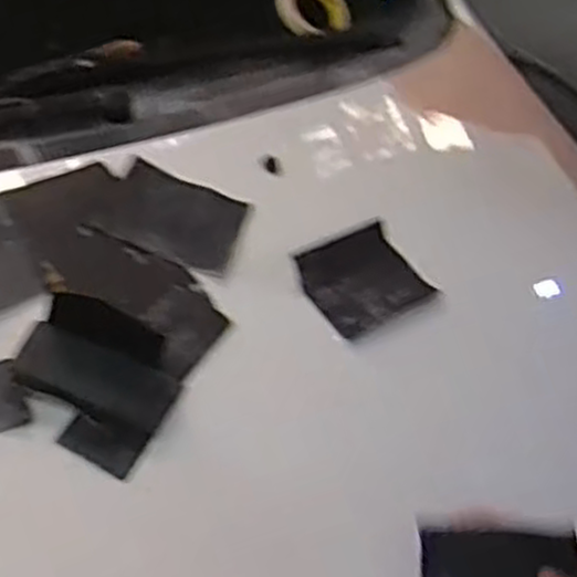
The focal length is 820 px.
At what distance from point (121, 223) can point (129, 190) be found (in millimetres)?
53

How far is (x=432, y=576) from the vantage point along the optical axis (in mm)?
587

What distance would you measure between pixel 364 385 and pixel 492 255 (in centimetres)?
47.5

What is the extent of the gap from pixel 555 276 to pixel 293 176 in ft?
1.386

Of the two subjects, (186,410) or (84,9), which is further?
(84,9)

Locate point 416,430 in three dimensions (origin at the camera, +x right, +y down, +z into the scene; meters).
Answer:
(0.122, 0.137, 0.794)

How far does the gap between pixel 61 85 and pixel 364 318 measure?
475 millimetres

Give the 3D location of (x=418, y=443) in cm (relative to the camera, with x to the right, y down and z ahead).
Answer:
(12.3, 14.8, 78.8)

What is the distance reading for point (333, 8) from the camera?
1.245m

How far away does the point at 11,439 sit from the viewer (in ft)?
2.187

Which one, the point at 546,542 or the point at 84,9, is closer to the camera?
the point at 546,542

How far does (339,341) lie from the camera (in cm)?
84.0

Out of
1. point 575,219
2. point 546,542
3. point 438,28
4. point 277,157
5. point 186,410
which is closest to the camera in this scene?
point 546,542

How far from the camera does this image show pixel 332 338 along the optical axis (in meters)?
0.835

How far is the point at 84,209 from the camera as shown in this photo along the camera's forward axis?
85.2 cm

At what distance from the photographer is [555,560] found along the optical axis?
58.2 centimetres

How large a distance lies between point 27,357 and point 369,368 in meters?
0.335

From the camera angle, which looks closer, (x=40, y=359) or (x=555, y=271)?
(x=40, y=359)

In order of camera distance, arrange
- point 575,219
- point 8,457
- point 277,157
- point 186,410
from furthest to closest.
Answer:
point 575,219, point 277,157, point 186,410, point 8,457

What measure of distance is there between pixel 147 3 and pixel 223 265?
416 mm

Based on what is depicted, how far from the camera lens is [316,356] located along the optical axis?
2.659ft

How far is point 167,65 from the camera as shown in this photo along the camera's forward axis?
106.3cm

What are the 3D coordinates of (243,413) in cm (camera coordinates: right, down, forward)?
(-4.0, 11.4, 74.1)
